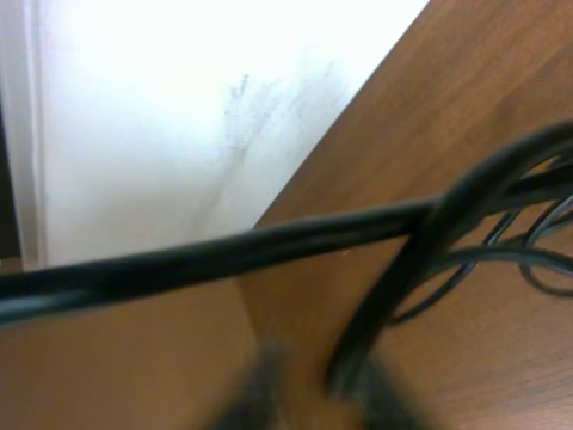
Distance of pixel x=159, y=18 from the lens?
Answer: 33.6cm.
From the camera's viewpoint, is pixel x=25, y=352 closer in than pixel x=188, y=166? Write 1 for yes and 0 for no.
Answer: 0
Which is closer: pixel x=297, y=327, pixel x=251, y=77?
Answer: Pixel x=251, y=77.
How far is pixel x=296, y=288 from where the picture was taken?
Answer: 71.4cm.
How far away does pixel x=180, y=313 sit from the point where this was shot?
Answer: 82.0cm.
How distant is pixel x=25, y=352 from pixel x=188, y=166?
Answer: 44.6cm.
